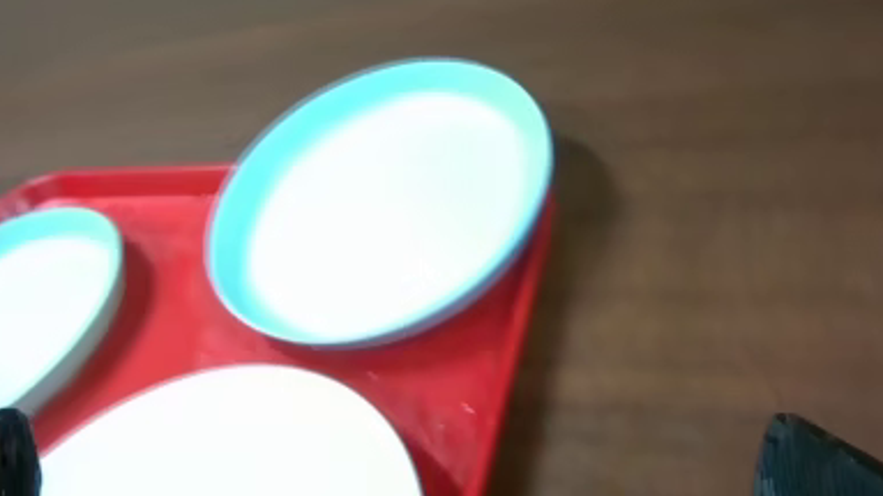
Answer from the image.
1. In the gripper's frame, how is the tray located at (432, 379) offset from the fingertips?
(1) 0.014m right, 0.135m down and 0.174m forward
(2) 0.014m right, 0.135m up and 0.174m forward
1
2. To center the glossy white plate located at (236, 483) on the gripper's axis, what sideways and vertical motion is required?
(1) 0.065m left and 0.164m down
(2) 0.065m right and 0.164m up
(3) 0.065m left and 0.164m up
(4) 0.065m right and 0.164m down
1
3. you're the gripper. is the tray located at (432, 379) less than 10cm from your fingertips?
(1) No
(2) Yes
1
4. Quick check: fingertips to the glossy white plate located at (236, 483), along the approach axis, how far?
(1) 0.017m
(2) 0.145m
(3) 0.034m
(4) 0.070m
2
